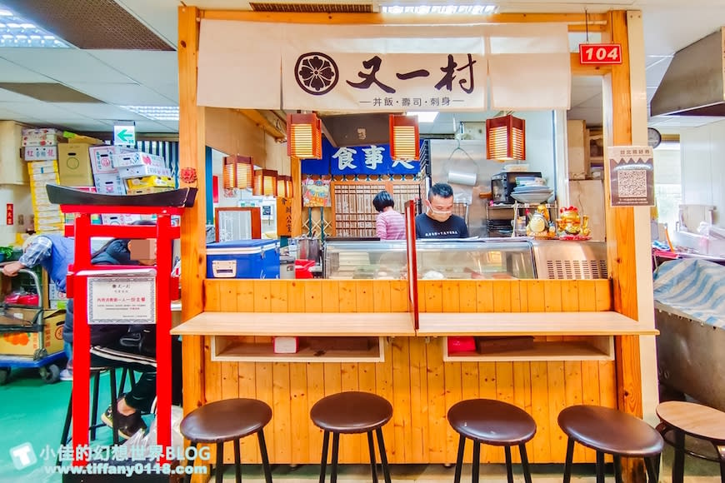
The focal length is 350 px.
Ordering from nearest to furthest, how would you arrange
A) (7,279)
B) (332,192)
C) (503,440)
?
(503,440), (7,279), (332,192)

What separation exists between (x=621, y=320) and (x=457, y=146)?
14.0 ft

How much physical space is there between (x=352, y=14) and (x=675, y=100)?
2824 millimetres

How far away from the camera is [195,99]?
239 cm

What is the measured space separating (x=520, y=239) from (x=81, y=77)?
15.1ft

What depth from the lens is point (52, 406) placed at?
11.3ft

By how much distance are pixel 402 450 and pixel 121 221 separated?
4.87 m

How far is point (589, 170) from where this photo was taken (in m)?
5.24

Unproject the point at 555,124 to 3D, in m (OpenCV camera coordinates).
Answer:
(2.61, -1.58, 4.75)

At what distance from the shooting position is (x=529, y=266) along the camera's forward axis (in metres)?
2.60

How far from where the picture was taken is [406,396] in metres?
2.43

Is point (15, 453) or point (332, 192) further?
point (332, 192)

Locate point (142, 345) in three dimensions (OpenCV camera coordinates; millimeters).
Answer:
(-1577, 745, 2527)

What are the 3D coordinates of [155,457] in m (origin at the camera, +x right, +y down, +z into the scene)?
(-1.26, 1.31, 2.14)

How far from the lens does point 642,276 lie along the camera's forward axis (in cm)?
238

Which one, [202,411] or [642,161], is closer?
[202,411]

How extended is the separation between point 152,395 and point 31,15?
2901mm

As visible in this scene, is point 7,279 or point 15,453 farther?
point 7,279

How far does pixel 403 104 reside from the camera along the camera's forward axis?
2.36 metres

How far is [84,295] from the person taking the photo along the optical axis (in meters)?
2.00

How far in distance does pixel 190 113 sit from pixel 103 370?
2.08 m

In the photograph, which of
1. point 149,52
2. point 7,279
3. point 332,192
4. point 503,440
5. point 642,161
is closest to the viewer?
point 503,440

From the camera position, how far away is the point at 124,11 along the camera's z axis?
2459 mm
